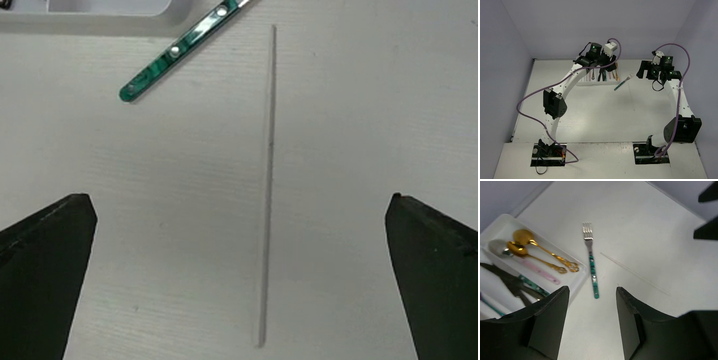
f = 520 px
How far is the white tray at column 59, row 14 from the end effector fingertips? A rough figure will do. That's about 29 cm.
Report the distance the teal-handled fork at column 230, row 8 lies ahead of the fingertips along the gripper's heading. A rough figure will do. The teal-handled fork at column 230, row 8 is 23 cm ahead.
